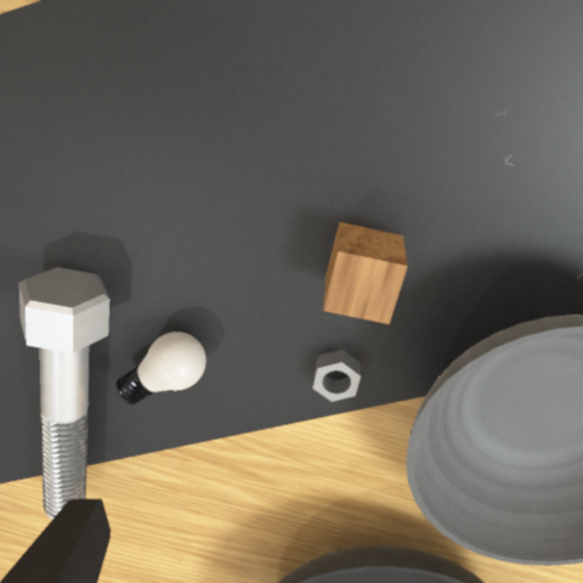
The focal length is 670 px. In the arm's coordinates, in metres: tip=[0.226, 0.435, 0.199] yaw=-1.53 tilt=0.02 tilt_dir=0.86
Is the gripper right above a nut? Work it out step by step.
Nut: at (333, 385)
Going straight down, the gripper lands at: (352, 215)
Error right in the image ~ -0.009 m
Error up in the image ~ -0.082 m
Image right, in the arm's axes = (cos(yaw), sin(yaw)) = (cos(-1.53), sin(-1.53)) = (0.041, -0.999)
Image up, in the arm's axes = (-sin(yaw), cos(yaw)) = (0.999, 0.041)
Move = error right * image right + error up * image up = -0.009 * (0.041, -0.999) + (-0.082) * (0.999, 0.041) = (-0.082, 0.006) m
Goal = tip + move = (0.226, 0.435) + (-0.082, 0.006) = (0.144, 0.441) m
Distance to move = sqrt((-0.082)**2 + 0.006**2) = 0.082 m
Lined up (within 0.02 m)? 0.082 >= 0.02, so no
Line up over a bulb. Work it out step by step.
Bulb: at (164, 368)
Going straight down, the gripper lands at: (352, 215)
Error right in the image ~ -0.077 m
Error up in the image ~ -0.057 m
Image right, in the arm's axes = (cos(yaw), sin(yaw)) = (cos(-1.53), sin(-1.53)) = (0.041, -0.999)
Image up, in the arm's axes = (-sin(yaw), cos(yaw)) = (0.999, 0.041)
Move = error right * image right + error up * image up = -0.077 * (0.041, -0.999) + (-0.057) * (0.999, 0.041) = (-0.060, 0.075) m
Goal = tip + move = (0.226, 0.435) + (-0.060, 0.075) = (0.166, 0.510) m
Distance to move = sqrt((-0.060)**2 + 0.075**2) = 0.096 m
Lined up before moving (within 0.02 m)? 0.096 >= 0.02, so no
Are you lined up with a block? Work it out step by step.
Block: at (364, 273)
Going straight down, the gripper lands at: (352, 215)
Error right in the image ~ 0.005 m
Error up in the image ~ -0.012 m
Image right, in the arm's axes = (cos(yaw), sin(yaw)) = (cos(-1.53), sin(-1.53)) = (0.041, -0.999)
Image up, in the arm's axes = (-sin(yaw), cos(yaw)) = (0.999, 0.041)
Move = error right * image right + error up * image up = 0.005 * (0.041, -0.999) + (-0.012) * (0.999, 0.041) = (-0.012, -0.005) m
Goal = tip + move = (0.226, 0.435) + (-0.012, -0.005) = (0.214, 0.430) m
Distance to move = sqrt((-0.012)**2 + (-0.005)**2) = 0.013 m
Lined up (within 0.02 m)? 0.013 < 0.02, so yes
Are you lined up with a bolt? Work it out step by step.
Bolt: at (63, 340)
Going straight down, the gripper lands at: (352, 215)
Error right in the image ~ -0.113 m
Error up in the image ~ -0.037 m
Image right, in the arm's axes = (cos(yaw), sin(yaw)) = (cos(-1.53), sin(-1.53)) = (0.041, -0.999)
Image up, in the arm's axes = (-sin(yaw), cos(yaw)) = (0.999, 0.041)
Move = error right * image right + error up * image up = -0.113 * (0.041, -0.999) + (-0.037) * (0.999, 0.041) = (-0.042, 0.111) m
Goal = tip + move = (0.226, 0.435) + (-0.042, 0.111) = (0.184, 0.546) m
Distance to move = sqrt((-0.042)**2 + 0.111**2) = 0.119 m
Lined up (within 0.02 m)? 0.119 >= 0.02, so no
